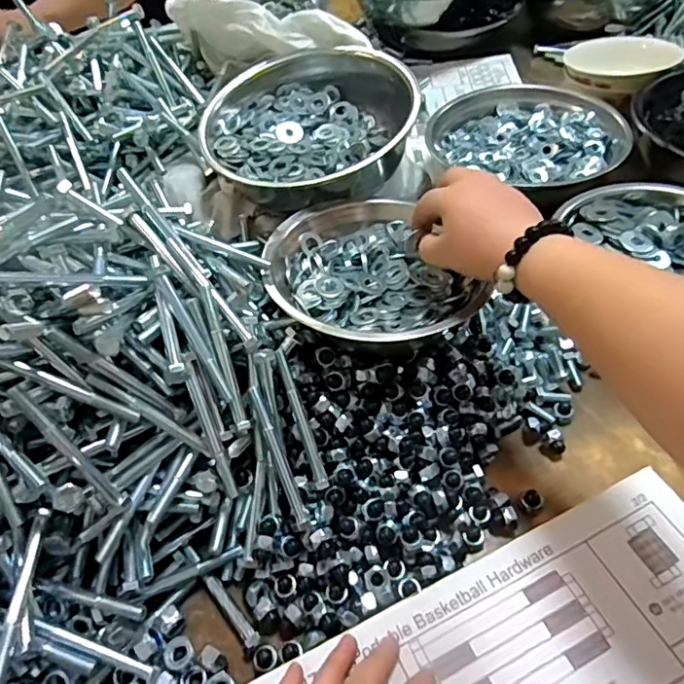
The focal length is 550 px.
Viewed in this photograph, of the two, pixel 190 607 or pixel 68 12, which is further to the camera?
pixel 68 12

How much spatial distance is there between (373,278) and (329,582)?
232 millimetres

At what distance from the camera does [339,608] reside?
1.214 feet

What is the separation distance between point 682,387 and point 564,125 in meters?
0.515

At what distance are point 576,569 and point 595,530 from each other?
3.1 centimetres

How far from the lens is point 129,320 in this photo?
0.388 meters

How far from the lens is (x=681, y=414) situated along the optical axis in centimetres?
26.3

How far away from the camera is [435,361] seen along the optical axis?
456 millimetres

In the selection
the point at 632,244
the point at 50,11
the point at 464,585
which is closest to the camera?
the point at 464,585

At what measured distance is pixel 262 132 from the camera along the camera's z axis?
57.8 centimetres

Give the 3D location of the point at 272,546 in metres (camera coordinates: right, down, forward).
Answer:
(-0.048, 0.142, 0.384)

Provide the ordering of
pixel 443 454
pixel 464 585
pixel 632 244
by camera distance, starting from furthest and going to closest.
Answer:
pixel 632 244 > pixel 443 454 > pixel 464 585

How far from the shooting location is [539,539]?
382 mm

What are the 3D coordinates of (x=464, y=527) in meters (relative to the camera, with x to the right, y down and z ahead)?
(0.088, 0.133, 0.399)

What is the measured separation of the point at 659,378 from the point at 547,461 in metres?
0.188

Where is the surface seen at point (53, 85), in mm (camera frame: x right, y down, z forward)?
(-323, -287, 616)

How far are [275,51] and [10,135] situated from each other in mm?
303

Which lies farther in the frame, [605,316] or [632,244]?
[632,244]

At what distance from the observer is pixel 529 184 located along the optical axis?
1.993 ft

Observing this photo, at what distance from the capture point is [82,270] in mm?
385

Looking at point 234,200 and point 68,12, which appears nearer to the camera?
point 234,200

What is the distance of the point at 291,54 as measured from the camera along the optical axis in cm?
60.4

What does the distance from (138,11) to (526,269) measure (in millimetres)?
585
